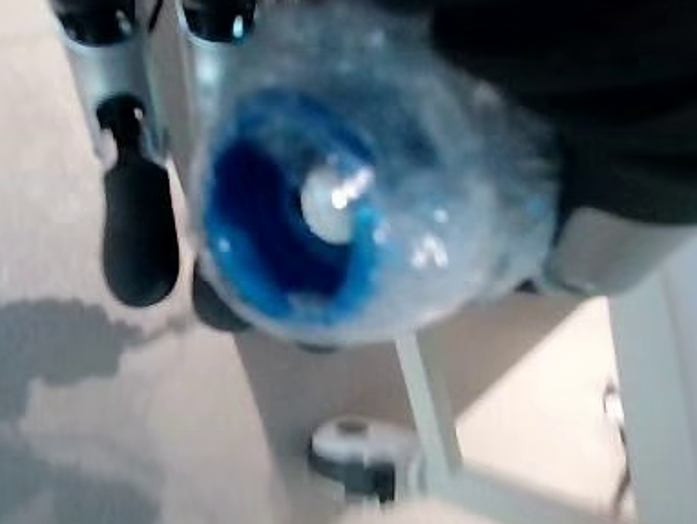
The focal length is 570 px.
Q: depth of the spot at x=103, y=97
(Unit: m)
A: ~0.122 meters
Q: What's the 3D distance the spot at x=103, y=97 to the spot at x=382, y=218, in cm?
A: ~7.5 centimeters
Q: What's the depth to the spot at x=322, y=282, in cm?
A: ~9.8 centimeters
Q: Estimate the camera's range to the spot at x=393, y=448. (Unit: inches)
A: ~23.0 inches
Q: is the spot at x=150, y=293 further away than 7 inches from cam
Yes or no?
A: no
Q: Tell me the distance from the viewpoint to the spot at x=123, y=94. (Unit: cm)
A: ~12.3 centimeters
